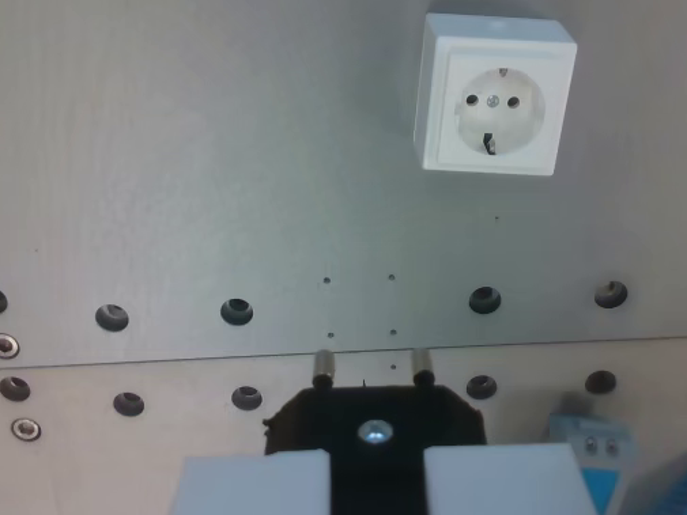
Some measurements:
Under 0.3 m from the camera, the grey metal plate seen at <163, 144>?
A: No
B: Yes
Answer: A
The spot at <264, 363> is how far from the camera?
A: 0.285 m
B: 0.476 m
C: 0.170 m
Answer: B
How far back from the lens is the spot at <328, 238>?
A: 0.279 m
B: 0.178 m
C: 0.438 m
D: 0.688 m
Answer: C
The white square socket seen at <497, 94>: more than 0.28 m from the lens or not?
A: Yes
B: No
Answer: A
